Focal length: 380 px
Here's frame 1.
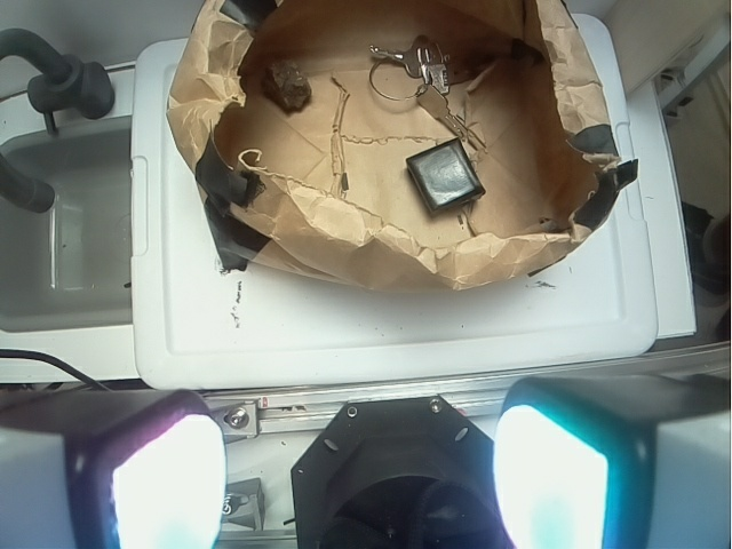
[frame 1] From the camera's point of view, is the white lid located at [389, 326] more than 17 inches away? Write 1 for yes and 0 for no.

0

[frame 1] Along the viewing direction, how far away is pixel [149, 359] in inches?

~11.5 inches

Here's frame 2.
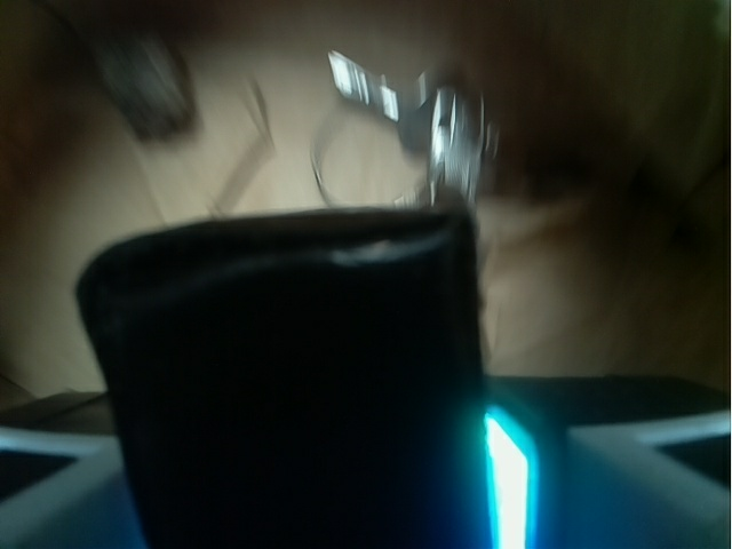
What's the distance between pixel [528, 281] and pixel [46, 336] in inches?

~7.7 inches

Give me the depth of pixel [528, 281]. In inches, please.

~5.4 inches

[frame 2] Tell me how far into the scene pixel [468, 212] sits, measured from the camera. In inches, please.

~5.5 inches

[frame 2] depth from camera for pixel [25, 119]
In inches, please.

~6.0 inches

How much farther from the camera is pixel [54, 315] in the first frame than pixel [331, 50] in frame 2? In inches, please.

6.9 inches

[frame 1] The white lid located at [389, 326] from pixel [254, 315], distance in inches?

~4.1 inches

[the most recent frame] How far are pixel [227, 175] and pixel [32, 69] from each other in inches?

~4.3 inches

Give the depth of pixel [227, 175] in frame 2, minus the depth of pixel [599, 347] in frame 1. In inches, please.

-5.3 inches

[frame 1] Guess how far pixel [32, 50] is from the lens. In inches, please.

~10.3 inches

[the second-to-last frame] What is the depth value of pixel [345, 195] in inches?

~11.7 inches

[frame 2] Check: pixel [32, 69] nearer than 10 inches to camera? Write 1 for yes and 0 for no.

1

